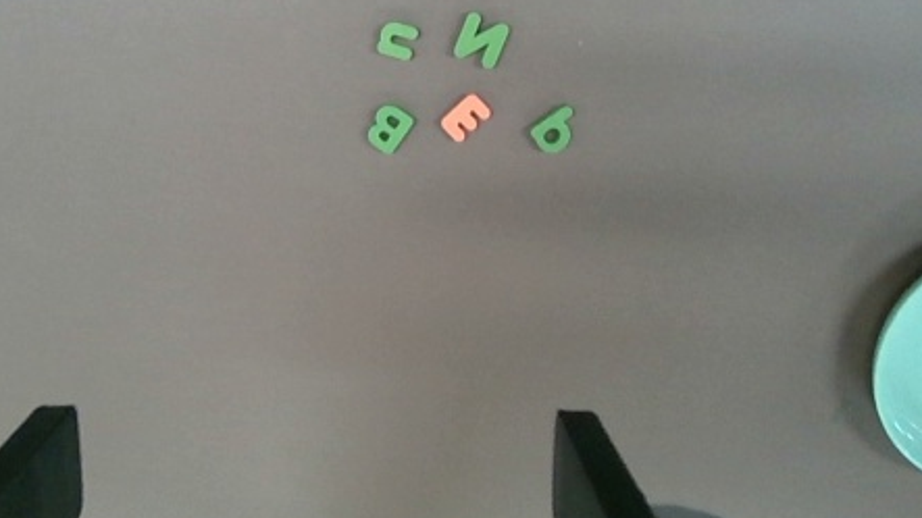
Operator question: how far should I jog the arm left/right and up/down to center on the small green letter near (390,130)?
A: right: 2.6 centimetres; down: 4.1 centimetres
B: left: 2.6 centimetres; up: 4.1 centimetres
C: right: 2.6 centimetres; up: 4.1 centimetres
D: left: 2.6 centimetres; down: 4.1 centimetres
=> C
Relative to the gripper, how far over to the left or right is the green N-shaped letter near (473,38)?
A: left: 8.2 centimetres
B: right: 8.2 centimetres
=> B
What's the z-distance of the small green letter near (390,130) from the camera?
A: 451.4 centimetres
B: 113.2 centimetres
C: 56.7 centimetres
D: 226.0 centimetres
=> C
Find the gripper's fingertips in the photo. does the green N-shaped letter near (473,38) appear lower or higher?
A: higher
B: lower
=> A
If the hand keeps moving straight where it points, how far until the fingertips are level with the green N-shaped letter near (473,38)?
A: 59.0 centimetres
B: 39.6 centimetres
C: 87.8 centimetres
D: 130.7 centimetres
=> B
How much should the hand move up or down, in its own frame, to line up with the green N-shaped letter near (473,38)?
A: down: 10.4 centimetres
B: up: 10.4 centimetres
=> B
